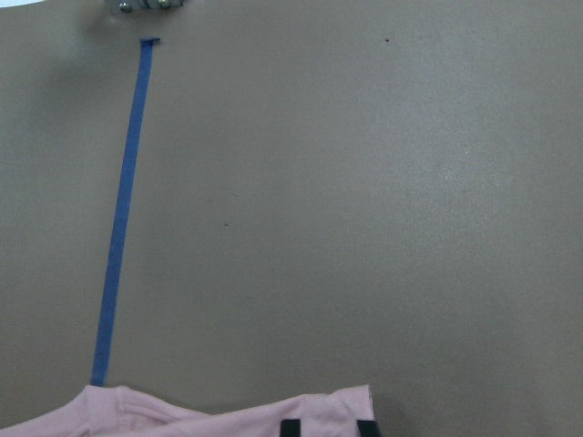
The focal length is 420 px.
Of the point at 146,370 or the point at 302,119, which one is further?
the point at 302,119

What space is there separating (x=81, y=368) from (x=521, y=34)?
36.6cm

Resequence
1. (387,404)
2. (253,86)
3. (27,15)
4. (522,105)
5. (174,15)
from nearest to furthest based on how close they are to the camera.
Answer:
(387,404) < (522,105) < (253,86) < (174,15) < (27,15)

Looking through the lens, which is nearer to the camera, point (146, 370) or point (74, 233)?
point (146, 370)

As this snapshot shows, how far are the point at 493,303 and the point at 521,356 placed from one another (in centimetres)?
3.0

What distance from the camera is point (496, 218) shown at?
0.829ft

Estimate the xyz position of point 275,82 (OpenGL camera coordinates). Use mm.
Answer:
(-13, 99, -309)

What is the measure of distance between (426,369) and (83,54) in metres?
0.347

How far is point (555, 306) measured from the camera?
23.1cm

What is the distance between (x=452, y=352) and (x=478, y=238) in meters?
0.068

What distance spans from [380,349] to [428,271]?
53mm

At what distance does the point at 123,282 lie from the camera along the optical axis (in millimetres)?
272

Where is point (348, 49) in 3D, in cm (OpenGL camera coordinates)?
(4.1, 12.4, -31.0)

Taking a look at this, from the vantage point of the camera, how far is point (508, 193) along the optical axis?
0.257m

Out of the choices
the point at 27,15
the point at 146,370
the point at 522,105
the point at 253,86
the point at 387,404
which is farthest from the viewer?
the point at 27,15

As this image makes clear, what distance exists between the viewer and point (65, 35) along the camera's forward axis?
0.355 metres

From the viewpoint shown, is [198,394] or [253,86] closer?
[198,394]

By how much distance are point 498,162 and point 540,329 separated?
0.102 metres

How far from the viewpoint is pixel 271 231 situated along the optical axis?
0.887ft

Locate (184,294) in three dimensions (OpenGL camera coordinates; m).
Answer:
(-0.068, -0.049, -0.264)

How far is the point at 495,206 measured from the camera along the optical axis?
0.255m

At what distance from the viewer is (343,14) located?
32.2 centimetres

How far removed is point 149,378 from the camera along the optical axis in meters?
0.249
